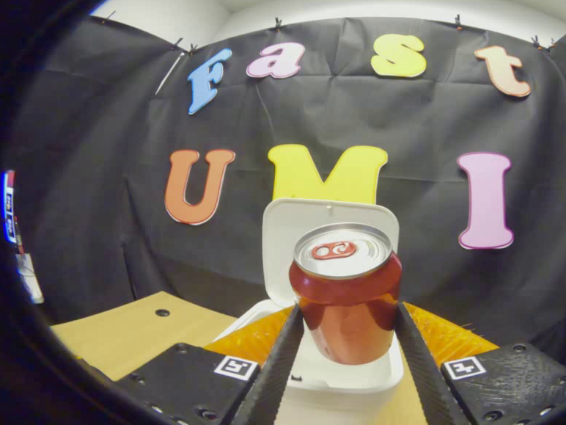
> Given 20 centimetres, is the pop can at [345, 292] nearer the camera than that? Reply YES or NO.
YES.
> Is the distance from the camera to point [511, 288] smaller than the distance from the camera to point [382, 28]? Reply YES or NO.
YES.
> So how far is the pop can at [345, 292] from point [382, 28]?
Roughly 101.2 centimetres in a straight line.
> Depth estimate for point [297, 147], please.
Its depth is about 68.4 centimetres.
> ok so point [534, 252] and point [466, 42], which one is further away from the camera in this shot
My answer is point [466, 42].
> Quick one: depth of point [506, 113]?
Roughly 39.7 centimetres from the viewpoint.
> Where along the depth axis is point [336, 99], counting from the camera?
It's 65.6 centimetres away.
